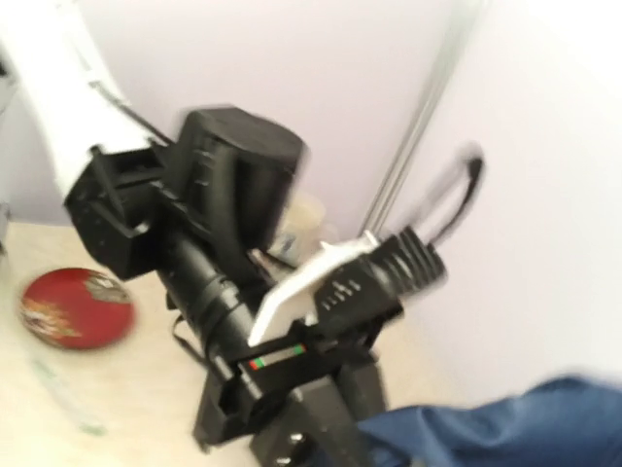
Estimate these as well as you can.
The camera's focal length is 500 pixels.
In this picture, how far from the camera is the point at (x=514, y=49)? I need it in cm.
Answer:
76.6
Could you check which is nearer to the camera, the point at (x=6, y=68) or the point at (x=486, y=289)?
Answer:
point at (x=6, y=68)
The point at (x=449, y=333) is how far from the camera? I need it in cm.
Answer:
84.7
How far is the point at (x=262, y=362) from where the picture was taken? I need it in cm.
Answer:
21.8
What's the z-distance of the point at (x=330, y=400) from the camera? I need it in cm.
Answer:
21.5
